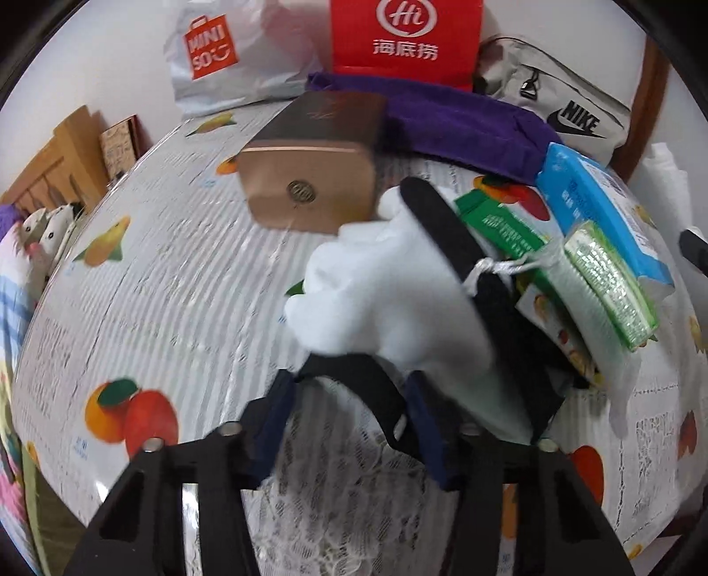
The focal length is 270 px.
- the black strap at (354, 377) camera depth: 4.6 inches
- point (480, 487) distance from viewpoint: 2.0 inches
- lens-to-point (333, 389) distance: 4.8 inches
- farther from viewpoint point (351, 406) vs point (361, 340): point (351, 406)
- point (214, 411) distance from viewpoint: 4.5 inches
- which nearer point (536, 384) vs point (157, 377): point (536, 384)
- d(point (480, 487), the black strap at (354, 377)): 3.0 inches
